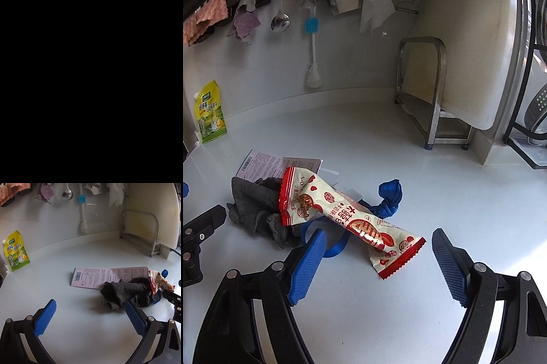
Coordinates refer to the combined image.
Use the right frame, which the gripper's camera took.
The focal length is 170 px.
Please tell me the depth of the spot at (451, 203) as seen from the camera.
17.6 centimetres.
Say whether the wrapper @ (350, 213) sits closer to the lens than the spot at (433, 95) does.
Yes.
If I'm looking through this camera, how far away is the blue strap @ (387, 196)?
14.4 centimetres.
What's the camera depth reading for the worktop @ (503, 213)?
15.9 centimetres.
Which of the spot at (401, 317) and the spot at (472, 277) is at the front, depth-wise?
The spot at (472, 277).
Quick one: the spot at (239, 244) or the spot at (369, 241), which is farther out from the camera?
The spot at (239, 244).
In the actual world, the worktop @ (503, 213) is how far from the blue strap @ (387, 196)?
15.4 centimetres.
